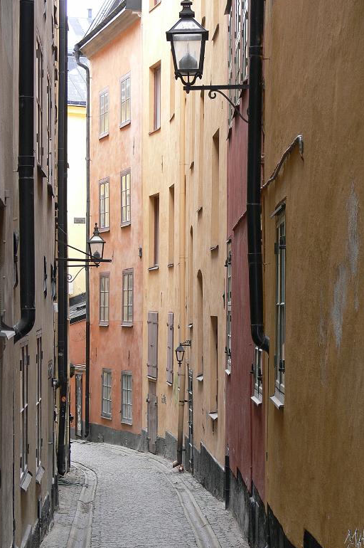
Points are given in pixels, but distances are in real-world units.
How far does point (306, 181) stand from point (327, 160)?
2.73 feet

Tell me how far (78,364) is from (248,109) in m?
21.8

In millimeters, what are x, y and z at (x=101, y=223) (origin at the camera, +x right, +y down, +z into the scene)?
(-2265, -1427, 27474)

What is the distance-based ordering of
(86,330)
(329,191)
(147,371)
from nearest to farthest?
(329,191) → (147,371) → (86,330)

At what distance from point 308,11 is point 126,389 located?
64.5 ft

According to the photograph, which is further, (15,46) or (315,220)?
(15,46)

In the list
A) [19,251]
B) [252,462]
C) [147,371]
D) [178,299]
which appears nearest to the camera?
[19,251]

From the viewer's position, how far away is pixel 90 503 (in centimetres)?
1404

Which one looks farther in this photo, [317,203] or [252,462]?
[252,462]

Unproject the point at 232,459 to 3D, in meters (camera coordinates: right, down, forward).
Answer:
(0.62, 2.27, 11.97)

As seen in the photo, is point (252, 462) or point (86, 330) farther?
point (86, 330)

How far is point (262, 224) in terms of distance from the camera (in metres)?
9.33

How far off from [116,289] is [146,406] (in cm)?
407

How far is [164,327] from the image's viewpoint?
21.7m

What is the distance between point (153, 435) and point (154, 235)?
15.5ft

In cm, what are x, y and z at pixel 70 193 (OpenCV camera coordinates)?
(-424, -303, 3707)

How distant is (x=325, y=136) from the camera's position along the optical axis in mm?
5616

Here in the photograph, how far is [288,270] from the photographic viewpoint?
7.38 meters

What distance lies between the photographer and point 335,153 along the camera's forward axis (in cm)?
532

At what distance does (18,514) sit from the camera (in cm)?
816

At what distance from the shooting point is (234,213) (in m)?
12.0

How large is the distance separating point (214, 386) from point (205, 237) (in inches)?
99.4

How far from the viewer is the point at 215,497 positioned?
13630mm
